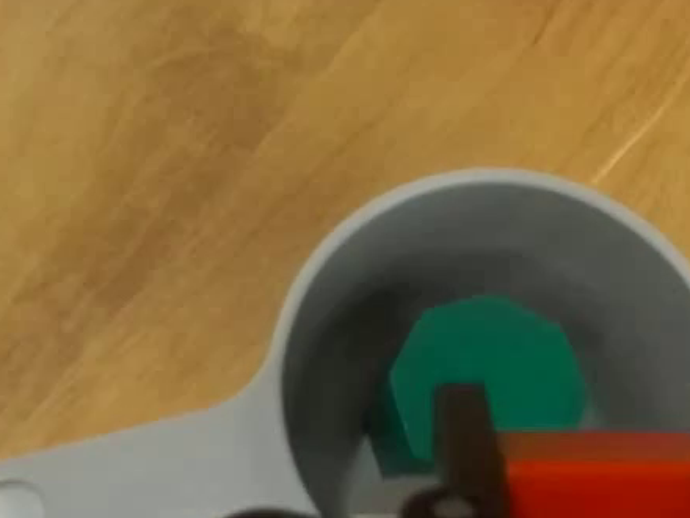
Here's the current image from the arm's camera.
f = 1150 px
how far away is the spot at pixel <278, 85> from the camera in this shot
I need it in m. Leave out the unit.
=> 0.286
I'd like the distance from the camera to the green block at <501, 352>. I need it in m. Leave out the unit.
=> 0.219
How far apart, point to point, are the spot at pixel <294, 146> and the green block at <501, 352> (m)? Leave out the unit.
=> 0.087
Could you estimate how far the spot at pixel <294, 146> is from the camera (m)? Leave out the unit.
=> 0.280
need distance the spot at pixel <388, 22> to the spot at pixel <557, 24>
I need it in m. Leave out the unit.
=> 0.045
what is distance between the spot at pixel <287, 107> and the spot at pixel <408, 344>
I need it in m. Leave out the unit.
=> 0.089
